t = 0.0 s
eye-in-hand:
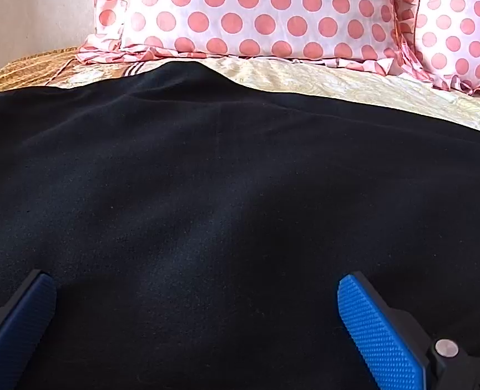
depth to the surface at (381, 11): 429 mm
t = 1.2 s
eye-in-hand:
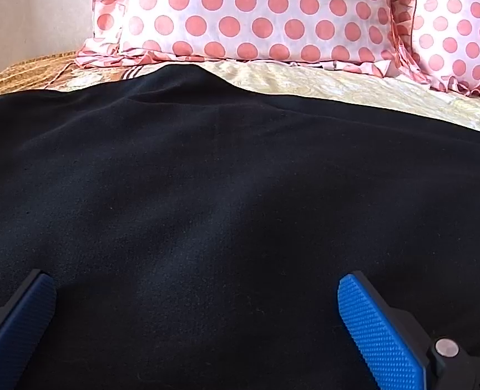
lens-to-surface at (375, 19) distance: 434 mm
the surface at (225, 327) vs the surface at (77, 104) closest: the surface at (225, 327)
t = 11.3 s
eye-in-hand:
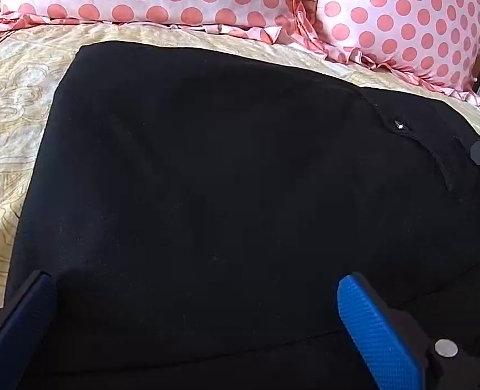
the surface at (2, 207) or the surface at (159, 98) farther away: the surface at (159, 98)
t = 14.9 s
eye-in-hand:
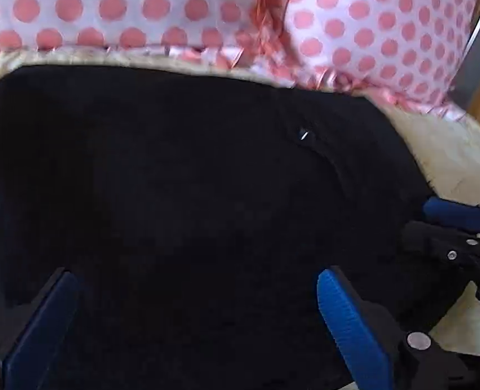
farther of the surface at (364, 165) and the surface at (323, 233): the surface at (364, 165)
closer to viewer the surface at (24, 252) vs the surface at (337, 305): the surface at (337, 305)
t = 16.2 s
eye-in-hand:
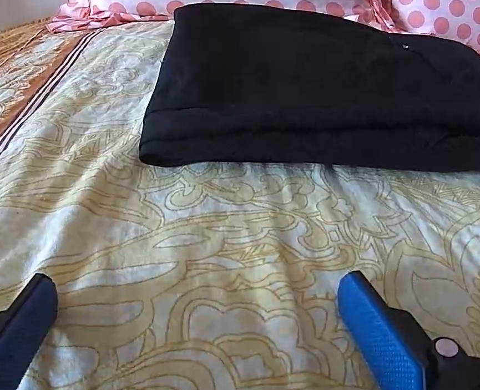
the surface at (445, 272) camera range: 126 mm
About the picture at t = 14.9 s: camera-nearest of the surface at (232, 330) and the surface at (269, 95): the surface at (232, 330)
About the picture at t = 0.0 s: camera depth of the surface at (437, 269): 124 mm
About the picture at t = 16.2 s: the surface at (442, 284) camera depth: 122 mm
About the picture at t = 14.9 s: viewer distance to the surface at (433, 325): 175 mm
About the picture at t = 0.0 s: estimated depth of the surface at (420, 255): 129 mm
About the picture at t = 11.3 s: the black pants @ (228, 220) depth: 130 mm
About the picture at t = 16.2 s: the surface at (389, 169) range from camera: 174 mm
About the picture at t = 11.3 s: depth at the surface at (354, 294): 103 mm
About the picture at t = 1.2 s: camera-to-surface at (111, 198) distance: 140 mm
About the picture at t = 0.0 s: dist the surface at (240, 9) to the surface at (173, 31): 95 mm
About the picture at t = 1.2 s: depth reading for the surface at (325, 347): 94 mm
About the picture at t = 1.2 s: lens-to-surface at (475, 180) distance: 181 mm
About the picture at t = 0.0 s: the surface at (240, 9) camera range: 400 mm
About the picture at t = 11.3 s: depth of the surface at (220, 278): 113 mm
